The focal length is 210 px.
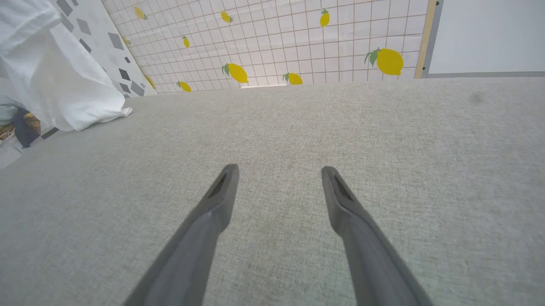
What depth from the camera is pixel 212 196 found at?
0.274 feet

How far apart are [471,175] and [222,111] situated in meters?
0.265

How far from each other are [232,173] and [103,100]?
390 mm

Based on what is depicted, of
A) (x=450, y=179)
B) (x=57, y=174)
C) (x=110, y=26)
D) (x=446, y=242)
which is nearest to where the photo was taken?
(x=446, y=242)

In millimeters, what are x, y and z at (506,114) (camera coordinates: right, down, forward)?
(206, -33, 175)

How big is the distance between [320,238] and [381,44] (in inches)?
28.93

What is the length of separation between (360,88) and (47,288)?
1.155 feet

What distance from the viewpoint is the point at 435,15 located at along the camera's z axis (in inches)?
26.54

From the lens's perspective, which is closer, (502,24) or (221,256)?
(221,256)

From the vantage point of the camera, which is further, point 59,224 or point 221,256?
point 59,224

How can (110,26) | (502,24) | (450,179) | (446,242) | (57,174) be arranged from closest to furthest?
1. (446,242)
2. (450,179)
3. (57,174)
4. (502,24)
5. (110,26)

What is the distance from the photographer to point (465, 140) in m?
0.160

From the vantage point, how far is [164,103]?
0.383m

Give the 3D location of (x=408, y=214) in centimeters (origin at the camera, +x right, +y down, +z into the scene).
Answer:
(8.2, 3.8, 12.5)

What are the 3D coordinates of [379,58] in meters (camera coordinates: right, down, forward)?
(0.354, -0.311, 0.687)

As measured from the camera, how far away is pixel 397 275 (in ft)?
0.189

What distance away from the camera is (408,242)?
0.114 meters

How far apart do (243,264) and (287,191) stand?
0.187 feet

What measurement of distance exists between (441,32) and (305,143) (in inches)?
34.94

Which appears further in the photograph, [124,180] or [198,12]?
[198,12]

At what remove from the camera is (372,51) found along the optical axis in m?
0.679

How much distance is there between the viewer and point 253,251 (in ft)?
0.425

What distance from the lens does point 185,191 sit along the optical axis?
18.2 cm
